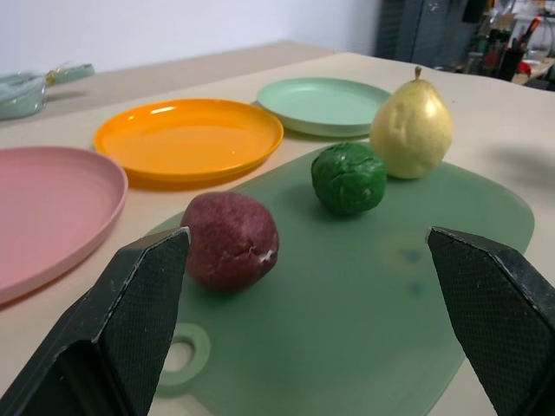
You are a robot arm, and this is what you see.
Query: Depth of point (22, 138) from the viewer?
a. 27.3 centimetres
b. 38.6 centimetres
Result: b. 38.6 centimetres
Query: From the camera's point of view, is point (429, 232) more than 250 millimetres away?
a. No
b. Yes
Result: a. No
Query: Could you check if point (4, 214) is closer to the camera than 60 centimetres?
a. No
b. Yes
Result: b. Yes
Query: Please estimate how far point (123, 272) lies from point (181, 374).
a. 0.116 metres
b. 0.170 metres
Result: a. 0.116 metres
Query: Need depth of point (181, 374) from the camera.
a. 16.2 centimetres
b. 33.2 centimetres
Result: a. 16.2 centimetres
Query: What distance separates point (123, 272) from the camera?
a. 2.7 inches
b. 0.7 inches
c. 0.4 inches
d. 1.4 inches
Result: a. 2.7 inches
